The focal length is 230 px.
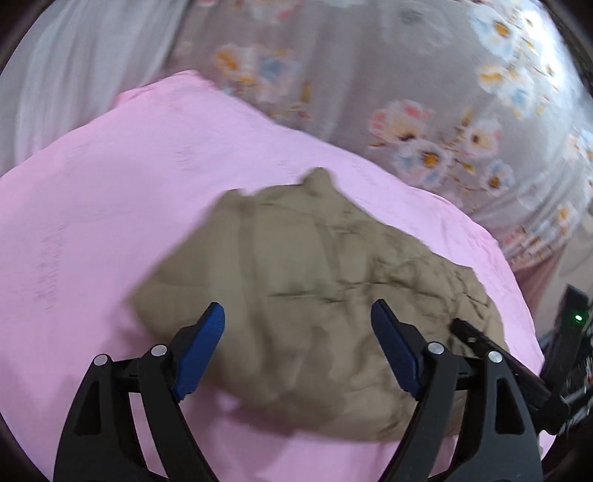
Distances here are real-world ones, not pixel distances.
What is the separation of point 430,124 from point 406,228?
1.196ft

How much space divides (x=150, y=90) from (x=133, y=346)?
1.821ft

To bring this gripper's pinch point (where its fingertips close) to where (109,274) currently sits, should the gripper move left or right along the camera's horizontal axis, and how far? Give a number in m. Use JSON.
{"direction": "left", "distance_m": 0.173}

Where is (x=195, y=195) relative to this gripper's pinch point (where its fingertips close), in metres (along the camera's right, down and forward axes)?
(-0.138, -0.096, 0.157)

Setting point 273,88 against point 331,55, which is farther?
point 273,88

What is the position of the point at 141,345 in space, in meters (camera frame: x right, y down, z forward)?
(-0.121, 0.082, 0.133)

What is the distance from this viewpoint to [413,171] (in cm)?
68.6

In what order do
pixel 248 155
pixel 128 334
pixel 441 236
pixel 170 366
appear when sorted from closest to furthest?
pixel 170 366 < pixel 128 334 < pixel 248 155 < pixel 441 236

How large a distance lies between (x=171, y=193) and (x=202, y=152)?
14.0 centimetres

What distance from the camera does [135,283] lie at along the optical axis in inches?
6.53

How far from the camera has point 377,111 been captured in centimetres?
56.4

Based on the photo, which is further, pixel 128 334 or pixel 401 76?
pixel 401 76

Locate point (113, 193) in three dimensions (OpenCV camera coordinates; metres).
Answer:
(-0.241, -0.062, 0.223)

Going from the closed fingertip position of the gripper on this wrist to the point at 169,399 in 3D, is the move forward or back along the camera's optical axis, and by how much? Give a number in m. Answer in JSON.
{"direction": "back", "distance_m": 0.086}

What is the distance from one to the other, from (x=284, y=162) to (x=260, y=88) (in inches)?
12.08

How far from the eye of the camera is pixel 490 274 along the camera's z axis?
57.1 centimetres

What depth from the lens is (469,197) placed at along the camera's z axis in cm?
67.8

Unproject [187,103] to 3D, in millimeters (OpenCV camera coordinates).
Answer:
(-258, -324, 422)

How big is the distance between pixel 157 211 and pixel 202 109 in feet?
1.124

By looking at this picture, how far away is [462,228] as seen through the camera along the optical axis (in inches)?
27.06

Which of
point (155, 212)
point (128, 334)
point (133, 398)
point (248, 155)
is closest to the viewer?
point (133, 398)

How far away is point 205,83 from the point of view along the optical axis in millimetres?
556

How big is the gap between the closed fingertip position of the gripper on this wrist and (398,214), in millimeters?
481

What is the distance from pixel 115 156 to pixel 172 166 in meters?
0.111

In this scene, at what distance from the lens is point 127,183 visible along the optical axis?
246 millimetres

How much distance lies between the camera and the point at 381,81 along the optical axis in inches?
19.24

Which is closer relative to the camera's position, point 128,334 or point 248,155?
point 128,334
